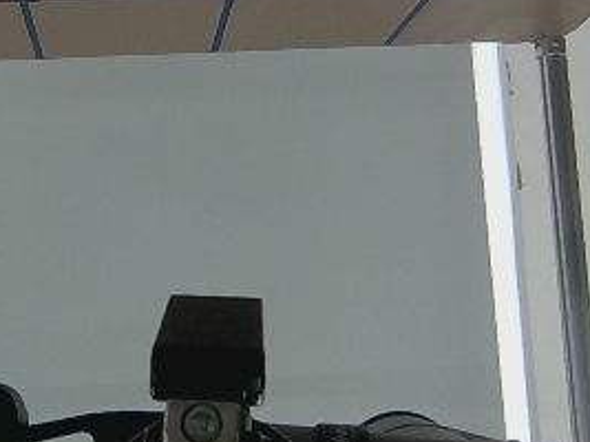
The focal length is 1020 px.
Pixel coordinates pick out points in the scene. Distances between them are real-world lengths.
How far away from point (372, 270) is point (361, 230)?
0.093 m

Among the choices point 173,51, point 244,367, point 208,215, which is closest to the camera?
point 244,367

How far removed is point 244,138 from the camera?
234.5 centimetres

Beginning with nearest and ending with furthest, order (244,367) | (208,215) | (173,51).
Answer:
1. (244,367)
2. (173,51)
3. (208,215)

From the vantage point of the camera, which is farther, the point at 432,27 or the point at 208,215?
the point at 208,215

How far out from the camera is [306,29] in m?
1.358

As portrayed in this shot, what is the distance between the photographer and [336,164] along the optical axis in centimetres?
236.6

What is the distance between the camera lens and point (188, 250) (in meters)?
2.309

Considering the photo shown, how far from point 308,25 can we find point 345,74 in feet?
3.469

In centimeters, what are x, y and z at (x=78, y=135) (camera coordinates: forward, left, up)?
(229.6, 49.3, 19.5)

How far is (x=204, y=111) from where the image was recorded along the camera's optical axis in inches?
92.07

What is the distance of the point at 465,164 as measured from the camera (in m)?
2.402

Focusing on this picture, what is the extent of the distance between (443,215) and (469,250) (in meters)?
0.099

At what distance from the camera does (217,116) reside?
234.2 cm

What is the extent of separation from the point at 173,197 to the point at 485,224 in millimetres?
706

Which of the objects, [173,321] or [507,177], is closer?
[173,321]

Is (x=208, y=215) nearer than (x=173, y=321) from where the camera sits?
No

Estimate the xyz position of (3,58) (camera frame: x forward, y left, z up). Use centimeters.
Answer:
(134.8, 39.4, 22.1)

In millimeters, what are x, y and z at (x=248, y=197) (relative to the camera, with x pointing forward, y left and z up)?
(2335, 106, 53)

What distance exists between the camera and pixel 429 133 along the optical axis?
239.8cm

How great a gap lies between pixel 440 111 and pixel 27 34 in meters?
1.322

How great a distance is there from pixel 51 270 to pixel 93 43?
1.045 metres

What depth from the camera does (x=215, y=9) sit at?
4.068ft
